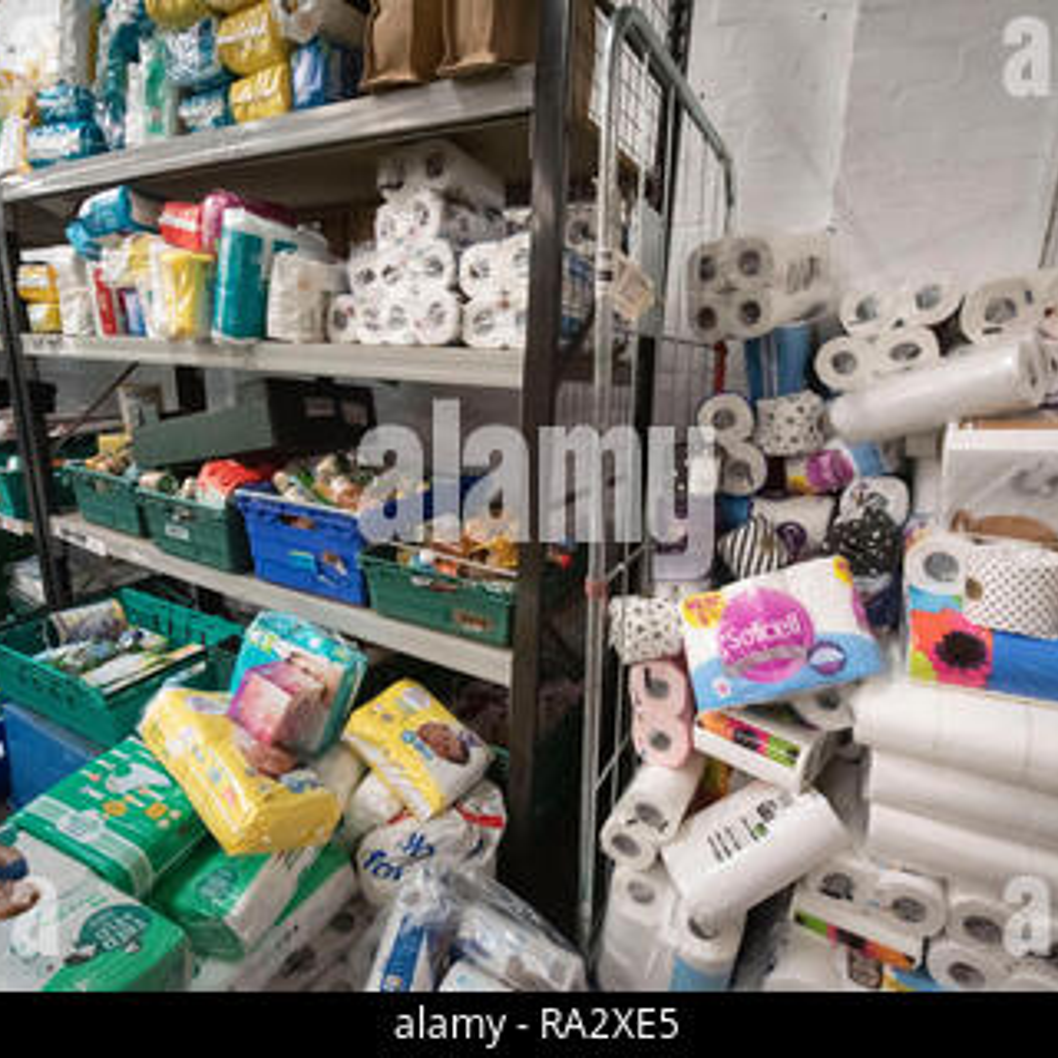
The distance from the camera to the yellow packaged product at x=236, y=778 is 33.3 inches.
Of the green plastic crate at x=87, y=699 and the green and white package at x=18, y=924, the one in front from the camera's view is the green and white package.
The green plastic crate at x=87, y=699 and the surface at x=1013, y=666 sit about 50.4 inches from each other.
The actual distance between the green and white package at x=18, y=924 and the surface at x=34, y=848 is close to 4.4 inches.
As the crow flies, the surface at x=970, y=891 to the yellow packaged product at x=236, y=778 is 34.3 inches.
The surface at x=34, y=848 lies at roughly 33.5 inches from the camera.
